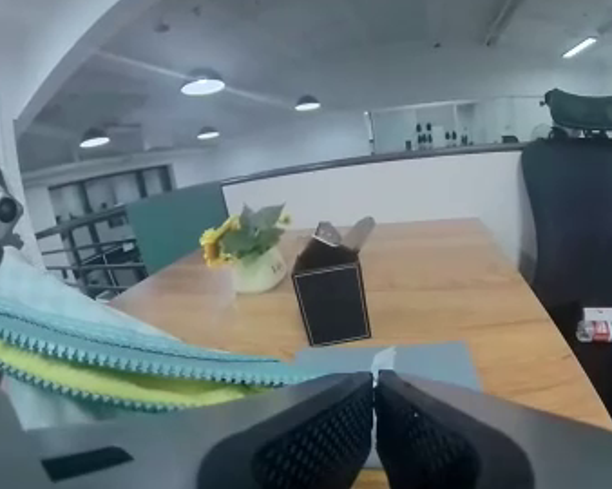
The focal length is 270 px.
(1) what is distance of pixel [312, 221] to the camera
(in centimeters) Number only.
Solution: 103.1
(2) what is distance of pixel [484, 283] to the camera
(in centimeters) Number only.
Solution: 41.4
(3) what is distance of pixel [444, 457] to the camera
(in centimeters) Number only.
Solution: 5.9
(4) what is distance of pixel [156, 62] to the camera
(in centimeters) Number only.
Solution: 349.0
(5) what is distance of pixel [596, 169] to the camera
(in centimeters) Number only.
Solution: 48.9
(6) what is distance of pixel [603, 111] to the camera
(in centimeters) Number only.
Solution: 44.0
